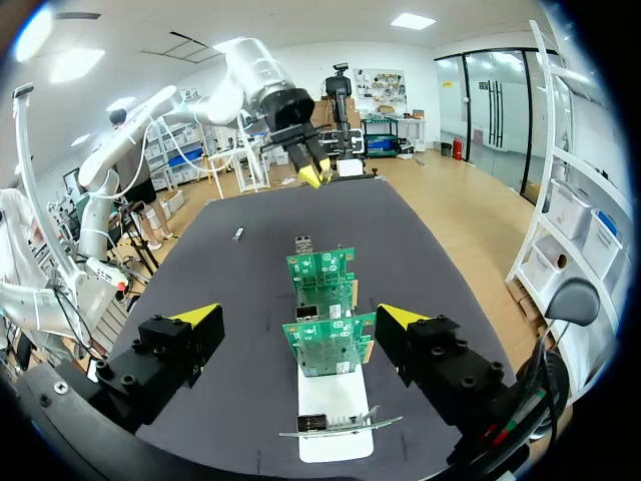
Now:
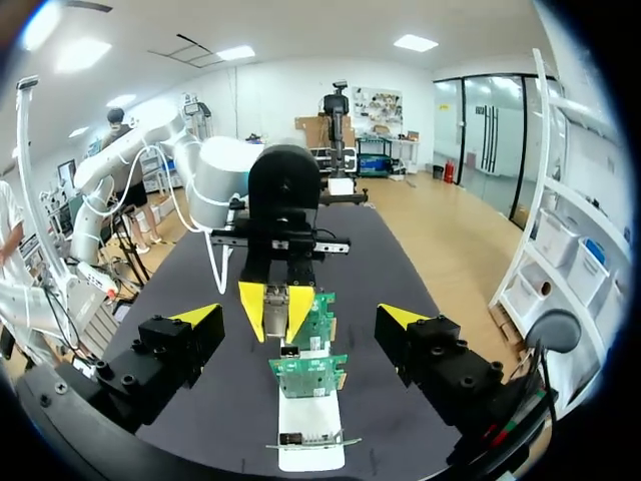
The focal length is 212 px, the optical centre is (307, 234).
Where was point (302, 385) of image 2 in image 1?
[324, 359]
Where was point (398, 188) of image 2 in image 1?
[407, 167]
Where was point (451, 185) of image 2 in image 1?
[460, 162]
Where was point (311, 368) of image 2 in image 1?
[334, 333]
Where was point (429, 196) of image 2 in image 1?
[438, 174]
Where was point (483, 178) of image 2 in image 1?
[491, 154]
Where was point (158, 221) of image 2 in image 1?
[169, 217]
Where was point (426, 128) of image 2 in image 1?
[430, 106]
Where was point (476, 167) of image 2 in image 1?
[483, 144]
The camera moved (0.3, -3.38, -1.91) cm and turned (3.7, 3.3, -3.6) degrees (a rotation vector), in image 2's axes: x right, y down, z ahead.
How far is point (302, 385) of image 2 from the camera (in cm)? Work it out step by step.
Match in image 1: (324, 359)
Lens distortion: too large to triangulate
Depth by eye ≈ 18.1 cm
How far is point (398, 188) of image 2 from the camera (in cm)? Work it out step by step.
Match in image 1: (407, 167)
Lens distortion: too large to triangulate
Depth by eye ≈ 319.5 cm
